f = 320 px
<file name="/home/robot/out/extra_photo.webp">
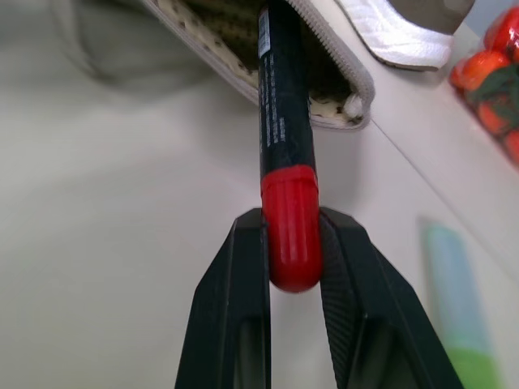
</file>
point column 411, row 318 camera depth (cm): 5.9
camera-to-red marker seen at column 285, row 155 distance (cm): 9.8
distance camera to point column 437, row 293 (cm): 18.1
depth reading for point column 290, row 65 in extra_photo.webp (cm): 11.8
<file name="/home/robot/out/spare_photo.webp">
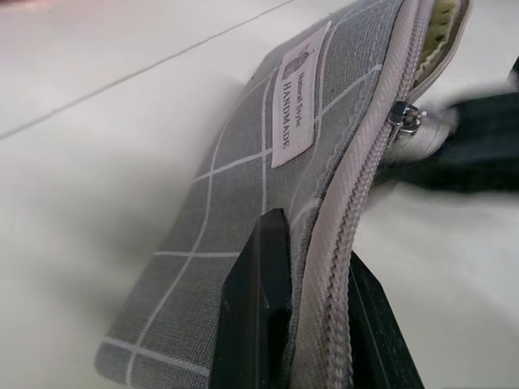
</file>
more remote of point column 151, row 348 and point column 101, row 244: point column 101, row 244
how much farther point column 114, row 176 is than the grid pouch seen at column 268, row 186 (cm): 6.3
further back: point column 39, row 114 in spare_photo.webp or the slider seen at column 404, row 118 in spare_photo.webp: point column 39, row 114 in spare_photo.webp
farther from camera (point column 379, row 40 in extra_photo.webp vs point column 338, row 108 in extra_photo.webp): point column 379, row 40 in extra_photo.webp
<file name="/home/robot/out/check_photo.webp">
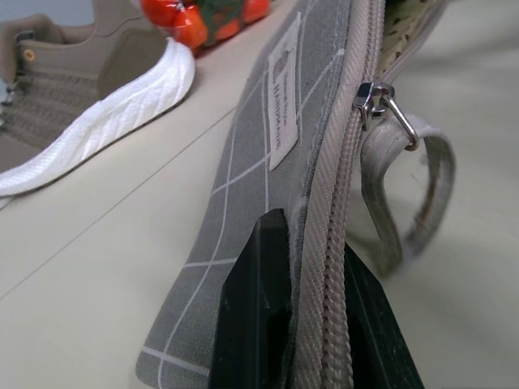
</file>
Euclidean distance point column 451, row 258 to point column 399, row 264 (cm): 1.7
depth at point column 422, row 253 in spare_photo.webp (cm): 15.9
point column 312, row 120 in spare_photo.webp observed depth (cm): 10.7
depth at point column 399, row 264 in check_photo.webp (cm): 11.3
